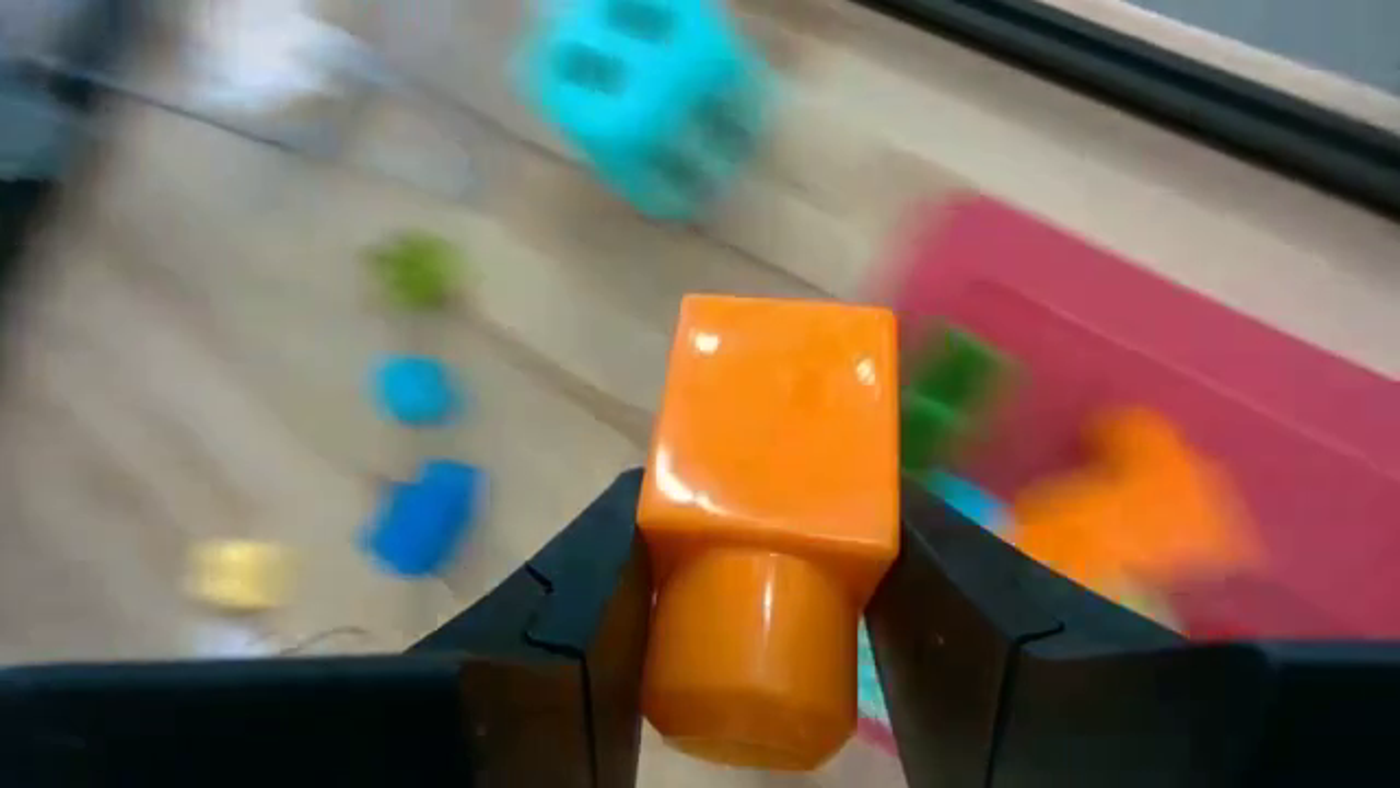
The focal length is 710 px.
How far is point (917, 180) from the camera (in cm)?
32.3
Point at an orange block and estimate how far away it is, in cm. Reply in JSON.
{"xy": [771, 522], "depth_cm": 8.3}
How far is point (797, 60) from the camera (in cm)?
34.7
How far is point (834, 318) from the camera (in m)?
0.099
